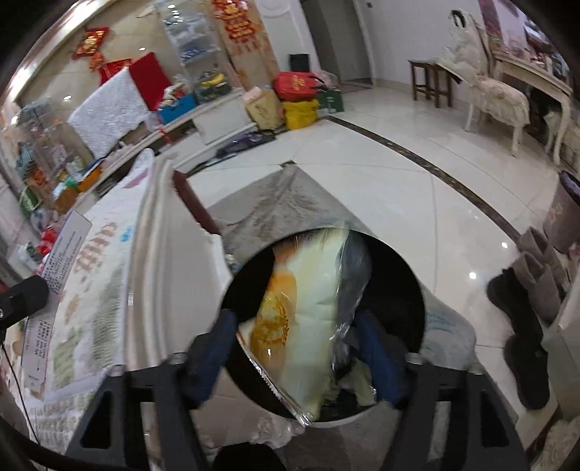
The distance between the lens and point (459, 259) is 60.4 cm.
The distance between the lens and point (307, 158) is 122.6 cm.
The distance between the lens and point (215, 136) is 151.4 cm.
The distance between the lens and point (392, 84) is 205.1 cm.
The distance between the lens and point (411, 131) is 120.9 cm.
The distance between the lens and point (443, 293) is 56.0 cm.
